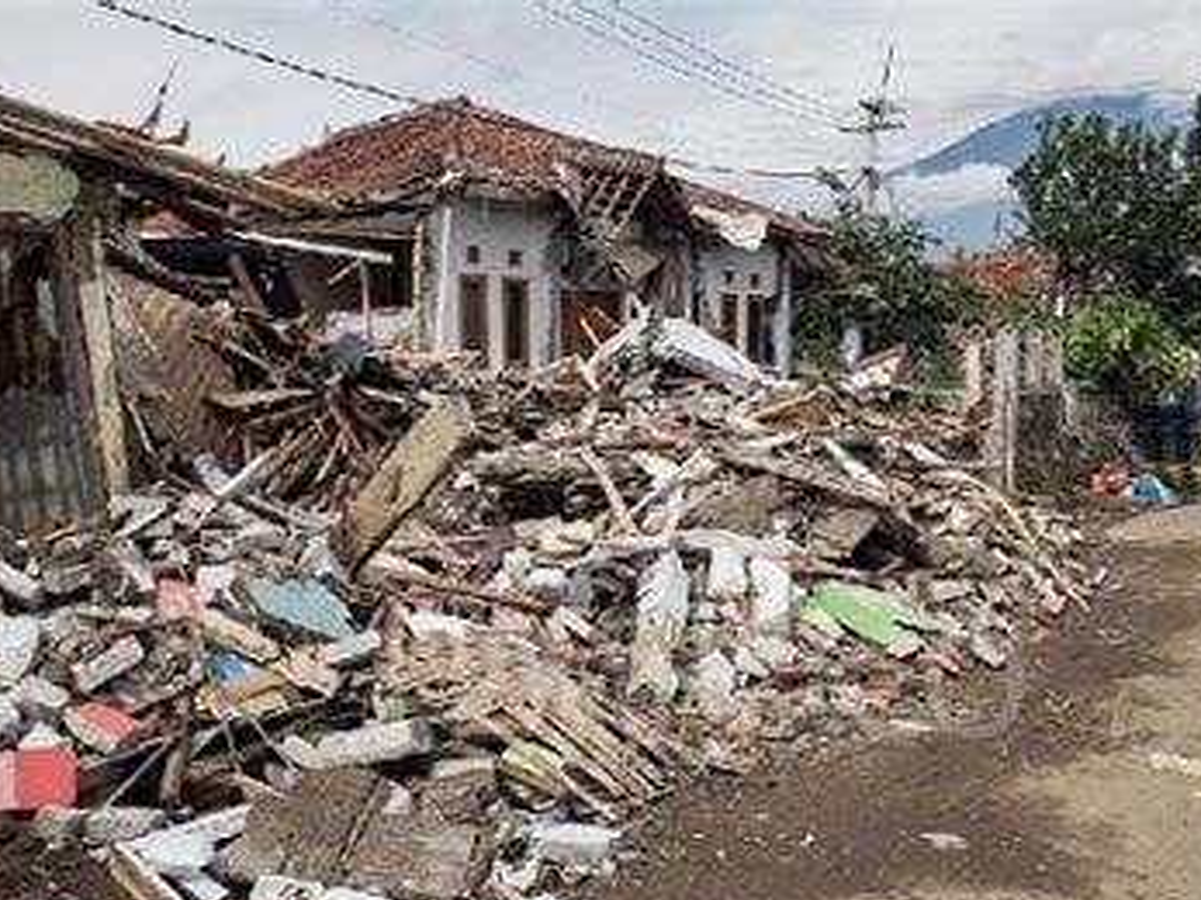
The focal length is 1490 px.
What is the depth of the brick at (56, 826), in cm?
609.8
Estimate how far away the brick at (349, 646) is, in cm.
773.0
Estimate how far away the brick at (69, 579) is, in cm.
799.6
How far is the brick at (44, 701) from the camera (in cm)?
682.0
